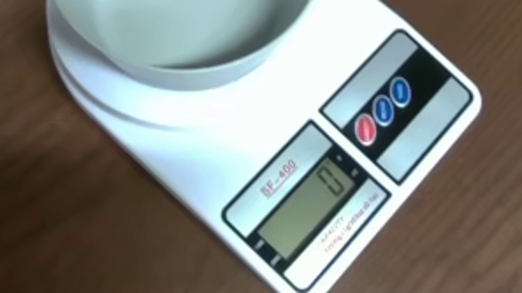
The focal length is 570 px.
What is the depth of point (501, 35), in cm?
33.2
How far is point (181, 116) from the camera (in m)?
0.269
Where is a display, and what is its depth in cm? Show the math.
Position in the image: (326, 188)
Edges: (272, 245), (341, 170)
Span in pixels = √((341 − 272)² + (245 − 170)²) = 102 px
Real span ≈ 5.1 cm
Depth = focal length × real span ÷ span in pixels = 570 × 5.1 ÷ 102 = 28.5 cm
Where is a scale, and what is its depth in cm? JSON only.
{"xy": [294, 153], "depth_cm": 28.3}
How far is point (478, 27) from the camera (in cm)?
33.3
